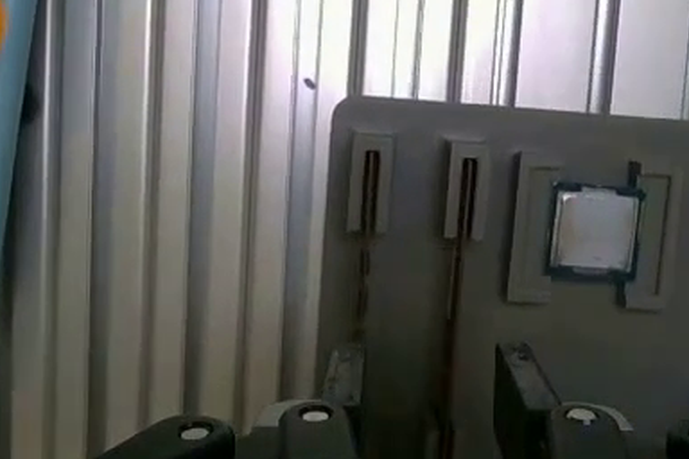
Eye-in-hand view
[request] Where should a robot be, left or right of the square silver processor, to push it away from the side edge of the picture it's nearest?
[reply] right
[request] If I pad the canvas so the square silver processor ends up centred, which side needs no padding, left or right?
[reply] left
